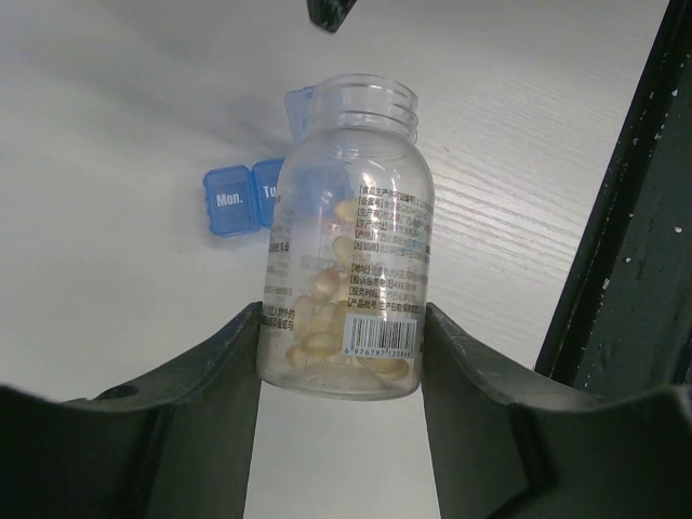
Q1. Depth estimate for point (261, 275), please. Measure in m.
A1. 0.264 m

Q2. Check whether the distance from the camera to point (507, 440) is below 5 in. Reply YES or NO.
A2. YES

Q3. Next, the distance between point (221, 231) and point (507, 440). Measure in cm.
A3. 21.3 cm

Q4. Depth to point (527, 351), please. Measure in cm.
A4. 25.9 cm

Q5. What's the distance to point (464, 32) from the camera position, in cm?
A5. 28.1 cm

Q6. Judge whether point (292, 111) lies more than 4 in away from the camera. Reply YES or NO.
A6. YES

